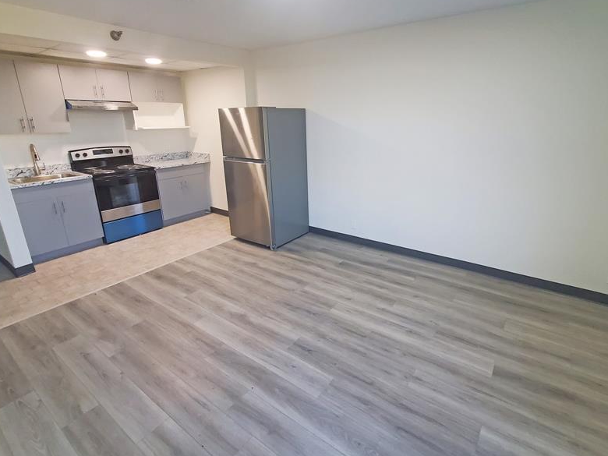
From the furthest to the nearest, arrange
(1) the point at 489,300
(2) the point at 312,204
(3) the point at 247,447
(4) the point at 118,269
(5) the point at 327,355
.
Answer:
(2) the point at 312,204
(4) the point at 118,269
(1) the point at 489,300
(5) the point at 327,355
(3) the point at 247,447

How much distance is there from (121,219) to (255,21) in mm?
3089

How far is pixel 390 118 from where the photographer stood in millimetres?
3139

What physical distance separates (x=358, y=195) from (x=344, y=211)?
34 centimetres

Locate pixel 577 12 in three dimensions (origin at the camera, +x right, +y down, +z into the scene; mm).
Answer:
(2066, -1620, 1988)

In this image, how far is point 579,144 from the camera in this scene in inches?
87.6

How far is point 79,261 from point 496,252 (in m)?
4.59

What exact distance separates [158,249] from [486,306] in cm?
371

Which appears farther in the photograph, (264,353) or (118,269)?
(118,269)

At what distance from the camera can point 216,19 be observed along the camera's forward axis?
2.70 meters

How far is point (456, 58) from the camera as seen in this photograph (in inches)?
101

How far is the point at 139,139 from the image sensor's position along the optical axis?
15.9ft

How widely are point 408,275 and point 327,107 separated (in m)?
2.18

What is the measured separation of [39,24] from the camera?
2488 mm

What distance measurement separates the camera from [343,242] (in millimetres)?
4027

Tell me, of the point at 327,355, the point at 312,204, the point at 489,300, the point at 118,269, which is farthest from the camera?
the point at 312,204

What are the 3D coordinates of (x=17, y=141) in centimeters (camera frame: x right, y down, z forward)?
(-337, -106, 380)

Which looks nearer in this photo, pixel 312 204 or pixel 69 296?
pixel 69 296

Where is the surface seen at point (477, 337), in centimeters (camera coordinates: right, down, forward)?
(130, 80, 225)

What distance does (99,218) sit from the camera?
4084 mm

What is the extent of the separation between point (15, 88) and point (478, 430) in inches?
207

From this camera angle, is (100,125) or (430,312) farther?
(100,125)

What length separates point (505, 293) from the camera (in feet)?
8.87
